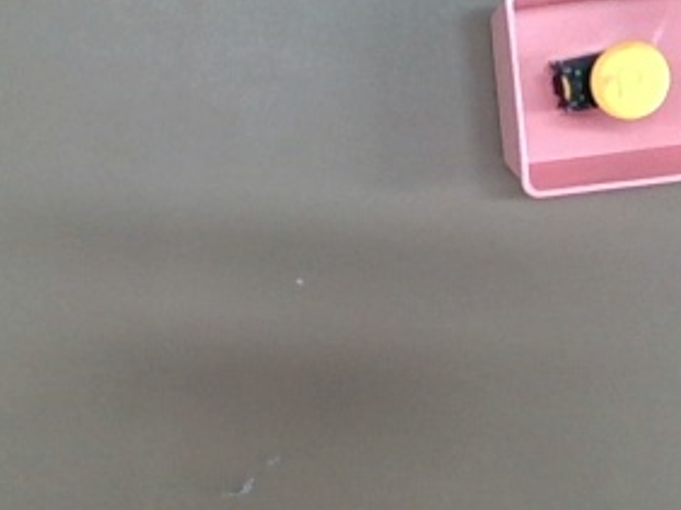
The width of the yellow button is 39 mm.
